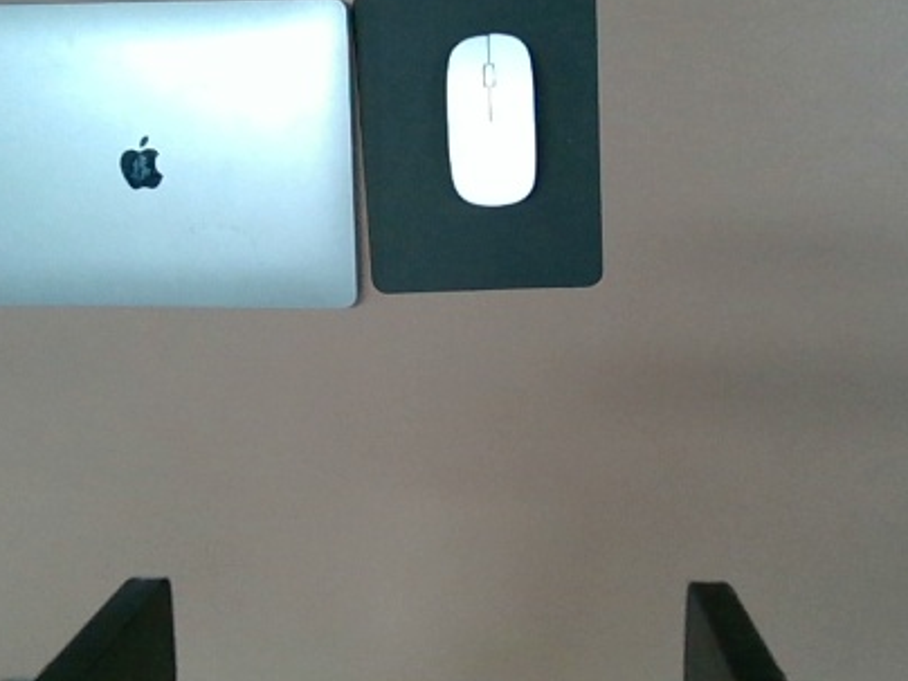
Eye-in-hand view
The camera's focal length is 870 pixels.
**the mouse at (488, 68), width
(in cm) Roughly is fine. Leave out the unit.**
6

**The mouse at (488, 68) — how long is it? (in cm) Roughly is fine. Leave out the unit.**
11

